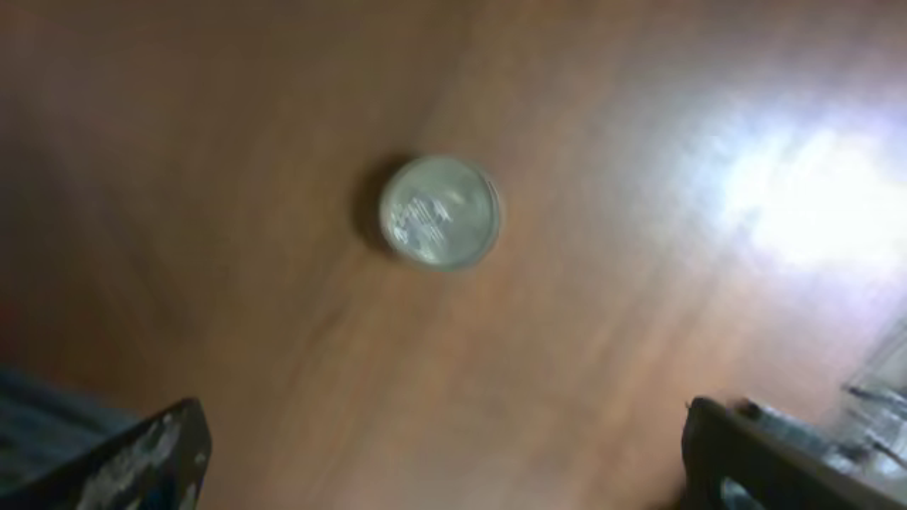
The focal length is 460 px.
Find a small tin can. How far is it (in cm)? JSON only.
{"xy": [440, 197], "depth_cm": 30.1}
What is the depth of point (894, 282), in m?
0.340
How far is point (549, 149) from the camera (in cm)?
32.3
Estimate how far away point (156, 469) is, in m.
0.077
